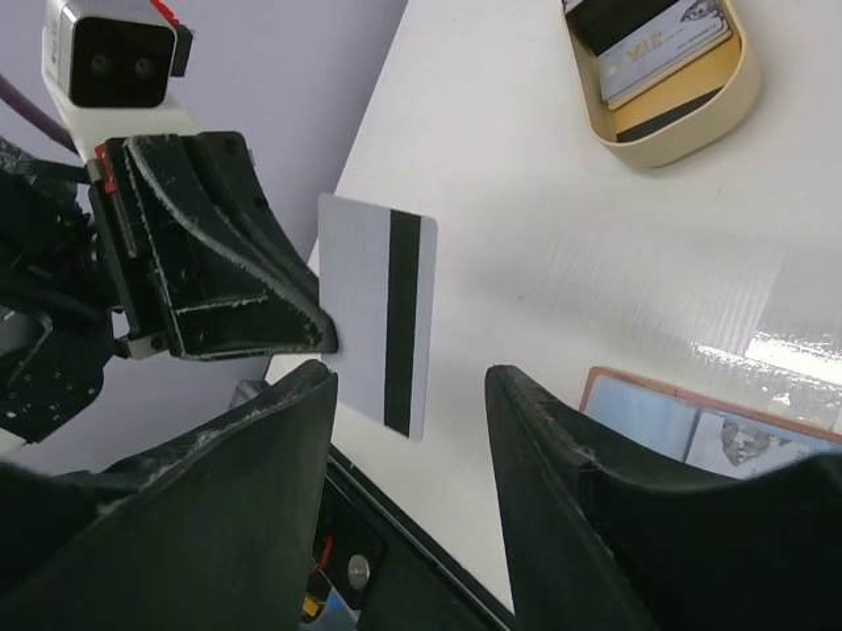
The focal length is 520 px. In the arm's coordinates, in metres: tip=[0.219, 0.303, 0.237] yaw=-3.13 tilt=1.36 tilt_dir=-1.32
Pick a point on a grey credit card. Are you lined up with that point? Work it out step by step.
Grey credit card: at (688, 25)
Where the gripper would land, going straight down: (699, 449)
Offset right in the image ≈ 0.052 m, ignoring height (the point only appears left of the landing spot because of the viewpoint)
Offset up in the image ≈ 0.275 m
Image right, in the arm's axes = (cos(yaw), sin(yaw)) = (cos(-3.13), sin(-3.13)) = (-1.000, -0.012)
Image up, in the arm's axes = (-sin(yaw), cos(yaw)) = (0.012, -1.000)
Move = offset right × image right + offset up × image up = 0.052 × (-1.000, -0.012) + 0.275 × (0.012, -1.000) = (-0.049, -0.276) m
Goal = tip + move = (0.219, 0.303) + (-0.049, -0.276) = (0.170, 0.027) m
Distance to move = √((-0.049)² + (-0.276)²) = 0.280 m
Lined up (within 0.02 m)? 0.280 ≥ 0.02, so no
